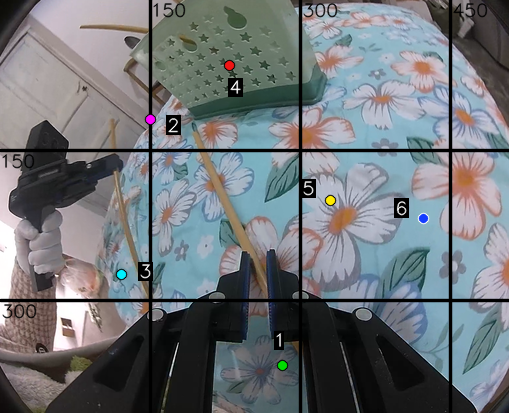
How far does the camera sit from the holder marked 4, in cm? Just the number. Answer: 14.8
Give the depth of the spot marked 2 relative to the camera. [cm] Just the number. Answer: 135.1
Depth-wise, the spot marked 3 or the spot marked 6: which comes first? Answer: spot marked 6
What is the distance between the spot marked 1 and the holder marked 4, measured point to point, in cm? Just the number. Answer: 22.4
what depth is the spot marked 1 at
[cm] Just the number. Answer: 8.3
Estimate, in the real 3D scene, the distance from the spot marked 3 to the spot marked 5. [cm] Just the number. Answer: 24.3
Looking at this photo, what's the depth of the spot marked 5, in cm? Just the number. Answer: 11.1
